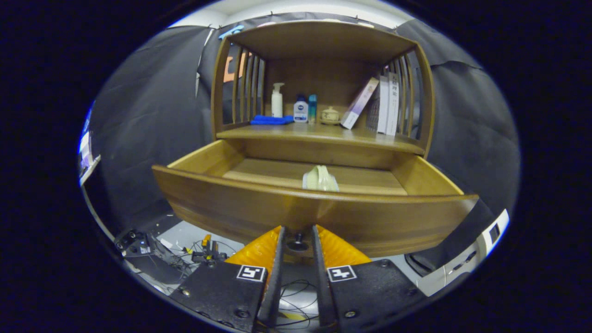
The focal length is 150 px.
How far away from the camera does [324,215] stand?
12.1 centimetres

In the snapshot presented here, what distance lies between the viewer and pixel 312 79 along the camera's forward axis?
53.9 centimetres

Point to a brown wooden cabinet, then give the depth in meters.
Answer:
(323, 83), 0.539 meters

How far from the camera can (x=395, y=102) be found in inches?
14.79

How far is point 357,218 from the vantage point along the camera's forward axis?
0.385ft

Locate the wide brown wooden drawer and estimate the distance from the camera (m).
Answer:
[314,208], 0.119 m

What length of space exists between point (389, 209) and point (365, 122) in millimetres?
568

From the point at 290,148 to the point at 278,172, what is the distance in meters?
0.095

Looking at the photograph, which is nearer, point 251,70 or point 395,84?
point 395,84

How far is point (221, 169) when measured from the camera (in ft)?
1.154

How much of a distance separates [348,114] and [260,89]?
42.2cm

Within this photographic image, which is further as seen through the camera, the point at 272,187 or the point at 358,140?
the point at 358,140

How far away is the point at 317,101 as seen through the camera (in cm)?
58.6

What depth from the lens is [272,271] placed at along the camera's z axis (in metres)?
0.068

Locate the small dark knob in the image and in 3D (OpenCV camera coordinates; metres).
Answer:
[298,241], at (-0.002, 0.082, 0.129)

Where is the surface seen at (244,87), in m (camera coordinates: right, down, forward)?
(-0.199, -0.333, 0.432)

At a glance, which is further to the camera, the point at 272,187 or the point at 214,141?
the point at 214,141

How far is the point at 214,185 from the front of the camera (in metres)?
0.128

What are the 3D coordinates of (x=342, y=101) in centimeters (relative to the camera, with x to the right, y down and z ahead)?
(18.2, -33.1, 56.4)

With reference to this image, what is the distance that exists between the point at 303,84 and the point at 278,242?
0.669 meters
